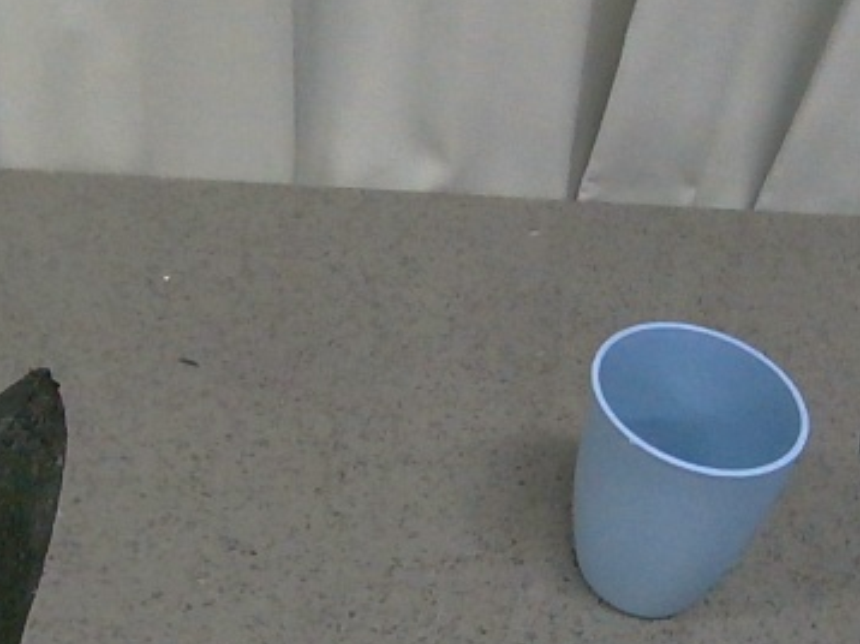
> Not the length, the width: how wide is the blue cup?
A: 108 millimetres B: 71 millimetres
B
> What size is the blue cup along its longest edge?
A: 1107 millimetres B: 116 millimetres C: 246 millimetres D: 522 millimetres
B
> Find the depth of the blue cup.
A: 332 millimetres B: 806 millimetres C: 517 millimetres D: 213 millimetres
A
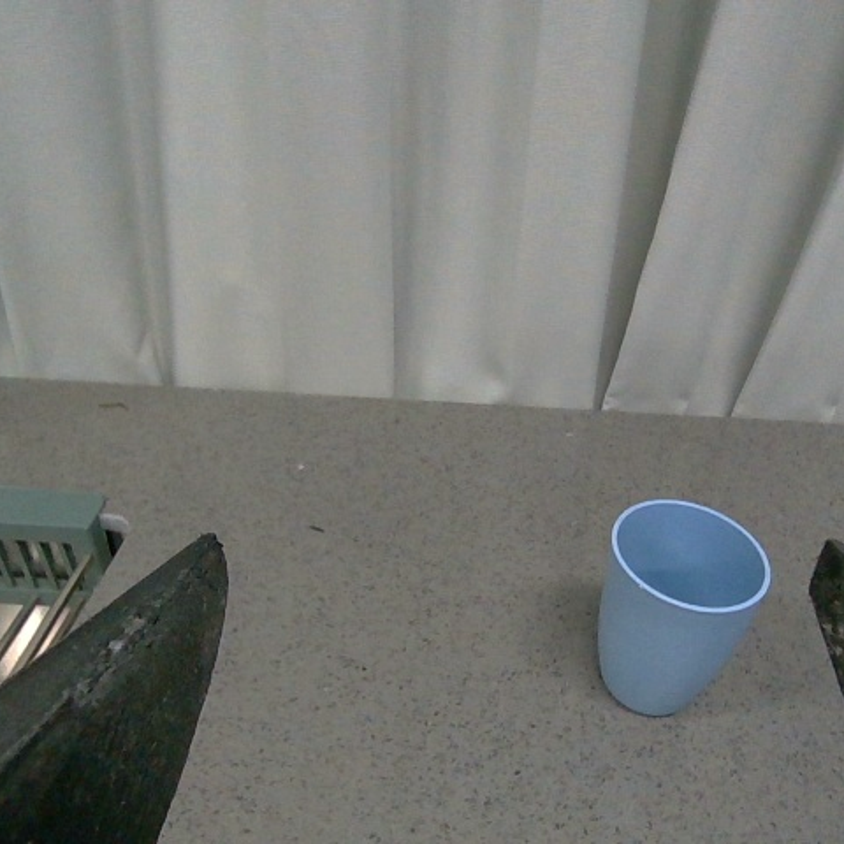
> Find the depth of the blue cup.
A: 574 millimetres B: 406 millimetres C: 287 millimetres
B
